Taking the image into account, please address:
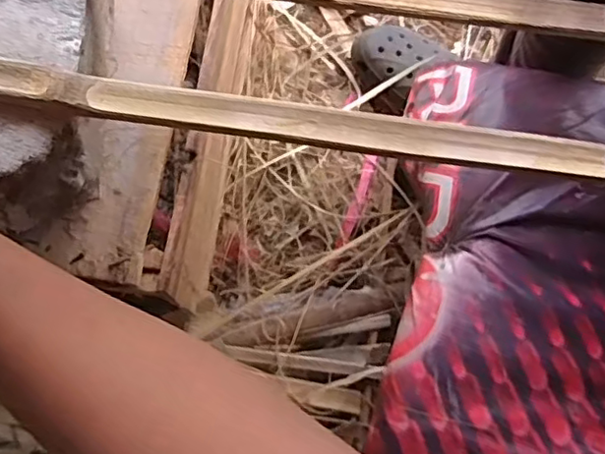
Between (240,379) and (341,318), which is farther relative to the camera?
(341,318)

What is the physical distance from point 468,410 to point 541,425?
0.179ft

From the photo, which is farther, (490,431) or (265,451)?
(490,431)

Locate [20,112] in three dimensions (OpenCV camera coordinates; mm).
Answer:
(-162, -65, 327)

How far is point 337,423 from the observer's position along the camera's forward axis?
686 millimetres

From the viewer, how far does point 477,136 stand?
36.1 centimetres

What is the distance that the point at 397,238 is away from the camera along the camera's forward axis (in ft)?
2.45

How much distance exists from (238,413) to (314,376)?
0.46 meters

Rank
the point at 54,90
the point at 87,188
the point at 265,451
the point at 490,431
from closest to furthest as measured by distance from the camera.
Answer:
the point at 265,451 → the point at 54,90 → the point at 87,188 → the point at 490,431

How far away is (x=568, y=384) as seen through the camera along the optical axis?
1.624 ft

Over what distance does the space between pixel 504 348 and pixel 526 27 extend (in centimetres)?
24.5

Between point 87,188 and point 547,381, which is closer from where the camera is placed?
point 87,188

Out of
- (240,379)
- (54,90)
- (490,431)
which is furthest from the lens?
(490,431)

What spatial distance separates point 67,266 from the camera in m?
0.40

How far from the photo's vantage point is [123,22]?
452 millimetres

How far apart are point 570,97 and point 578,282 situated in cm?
17.2

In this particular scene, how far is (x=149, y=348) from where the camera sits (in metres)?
0.26

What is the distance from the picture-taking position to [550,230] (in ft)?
1.72

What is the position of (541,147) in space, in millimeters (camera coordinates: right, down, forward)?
(139, -48, 365)

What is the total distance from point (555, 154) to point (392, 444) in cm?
23.7

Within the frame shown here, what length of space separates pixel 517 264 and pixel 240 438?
33.7 cm

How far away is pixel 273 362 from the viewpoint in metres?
0.69

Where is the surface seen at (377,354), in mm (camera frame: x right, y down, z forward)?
(81, 139, 708)
